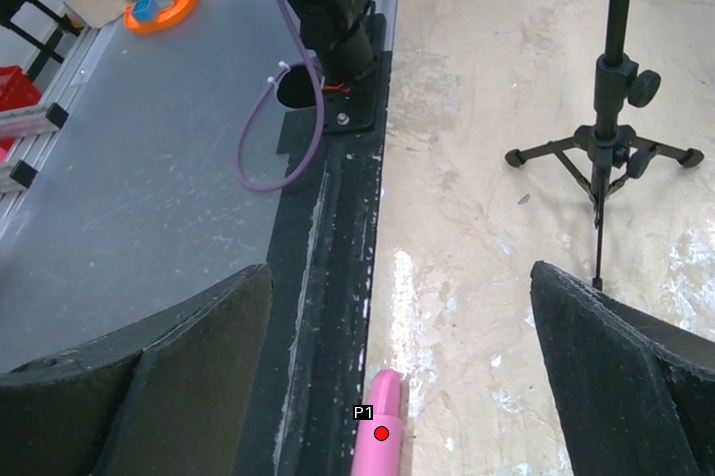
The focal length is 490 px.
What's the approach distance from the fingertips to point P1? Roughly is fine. Roughly 4 cm.
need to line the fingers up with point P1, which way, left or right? Left.
